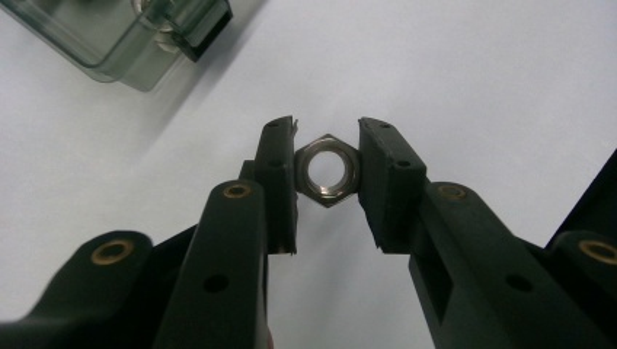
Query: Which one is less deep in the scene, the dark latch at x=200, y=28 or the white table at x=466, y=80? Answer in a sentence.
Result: Comparing the dark latch at x=200, y=28 with the white table at x=466, y=80, the nearer to the camera is the dark latch.
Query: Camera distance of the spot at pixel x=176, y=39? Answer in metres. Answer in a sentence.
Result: In this image, the depth of the spot at pixel x=176, y=39 is roughly 0.114 m.
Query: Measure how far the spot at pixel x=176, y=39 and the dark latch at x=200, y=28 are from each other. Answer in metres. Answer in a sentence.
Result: A string stretched from the spot at pixel x=176, y=39 to the dark latch at x=200, y=28 would measure 0.010 m.
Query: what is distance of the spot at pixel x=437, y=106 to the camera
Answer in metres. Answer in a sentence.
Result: The camera is separated from the spot at pixel x=437, y=106 by 0.151 m.
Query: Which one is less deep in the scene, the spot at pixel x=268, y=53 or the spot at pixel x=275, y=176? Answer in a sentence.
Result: Of the two, the spot at pixel x=268, y=53 and the spot at pixel x=275, y=176, the one nearest the camera is the spot at pixel x=275, y=176.
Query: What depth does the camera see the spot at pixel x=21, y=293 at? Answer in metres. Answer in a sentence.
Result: The z-distance from the camera to the spot at pixel x=21, y=293 is 0.136 m.
